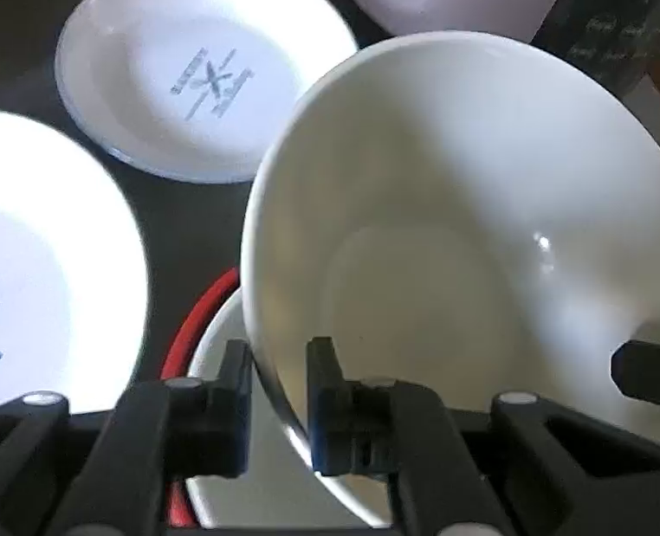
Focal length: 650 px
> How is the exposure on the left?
Overexposed, with blown-out whites.
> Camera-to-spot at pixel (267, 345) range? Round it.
0.14 m
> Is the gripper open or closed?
The gripper is partly open, with a gap between its fingers.
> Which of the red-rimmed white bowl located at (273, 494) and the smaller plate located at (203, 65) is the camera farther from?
the smaller plate
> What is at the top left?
It's a shallow white dish with a printed mark in its middle.
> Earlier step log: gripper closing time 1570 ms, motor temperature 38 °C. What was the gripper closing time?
The gripper closing time was 1570 ms.
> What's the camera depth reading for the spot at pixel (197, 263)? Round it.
0.34 m
